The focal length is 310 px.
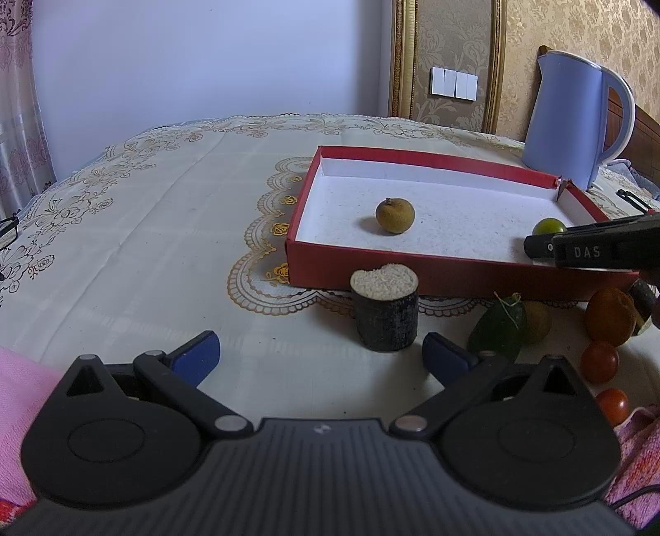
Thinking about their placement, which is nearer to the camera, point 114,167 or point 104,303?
point 104,303

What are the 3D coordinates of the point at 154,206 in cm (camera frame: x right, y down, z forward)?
(-17.1, -5.5, 27.7)

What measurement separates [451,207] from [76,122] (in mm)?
1146

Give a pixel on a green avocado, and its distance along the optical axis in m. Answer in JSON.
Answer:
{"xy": [496, 330], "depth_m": 0.130}

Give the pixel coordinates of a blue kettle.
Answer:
(573, 120)

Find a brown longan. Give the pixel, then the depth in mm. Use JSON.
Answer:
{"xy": [394, 215], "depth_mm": 221}

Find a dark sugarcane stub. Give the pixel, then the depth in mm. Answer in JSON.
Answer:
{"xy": [384, 309], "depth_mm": 138}

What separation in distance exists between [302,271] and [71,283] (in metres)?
0.185

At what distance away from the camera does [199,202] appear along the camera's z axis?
28.2cm

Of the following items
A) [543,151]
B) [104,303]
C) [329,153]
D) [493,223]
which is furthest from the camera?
[543,151]

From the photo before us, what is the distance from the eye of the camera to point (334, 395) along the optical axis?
13.0cm

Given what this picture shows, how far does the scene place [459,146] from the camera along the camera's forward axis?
0.465m

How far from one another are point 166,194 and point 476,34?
0.974m

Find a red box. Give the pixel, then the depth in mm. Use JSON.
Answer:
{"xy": [412, 157], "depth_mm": 307}

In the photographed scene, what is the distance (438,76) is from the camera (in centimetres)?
74.8

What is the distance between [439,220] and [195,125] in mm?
566

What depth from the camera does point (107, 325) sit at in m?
0.154

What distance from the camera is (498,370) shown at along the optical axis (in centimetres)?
7.9

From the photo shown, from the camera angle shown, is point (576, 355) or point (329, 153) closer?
point (576, 355)

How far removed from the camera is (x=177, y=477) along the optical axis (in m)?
0.041

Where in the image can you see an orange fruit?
(610, 316)

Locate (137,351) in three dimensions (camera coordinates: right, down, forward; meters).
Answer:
(-0.101, 0.049, 0.142)

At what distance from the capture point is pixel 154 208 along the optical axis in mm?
275
